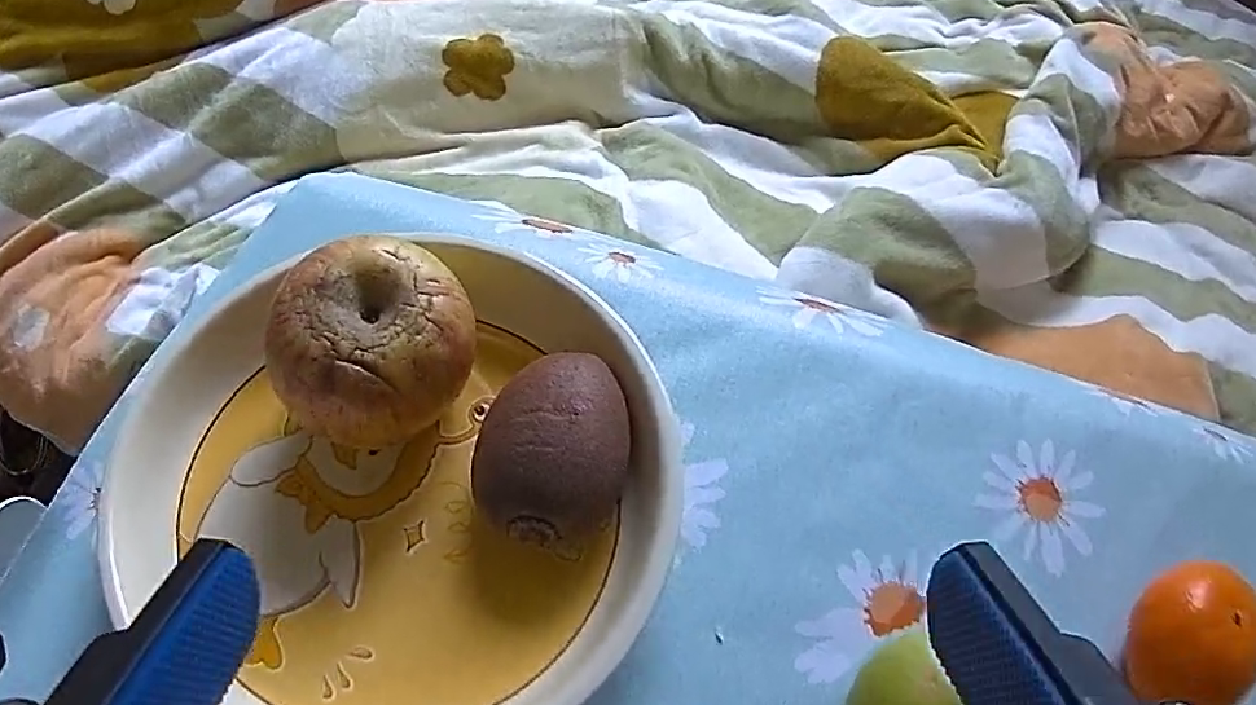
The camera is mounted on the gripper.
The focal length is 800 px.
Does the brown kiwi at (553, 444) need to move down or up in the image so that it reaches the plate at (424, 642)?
Down
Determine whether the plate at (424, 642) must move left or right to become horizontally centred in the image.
Right
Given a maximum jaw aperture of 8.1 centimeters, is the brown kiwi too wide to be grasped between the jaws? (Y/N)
N
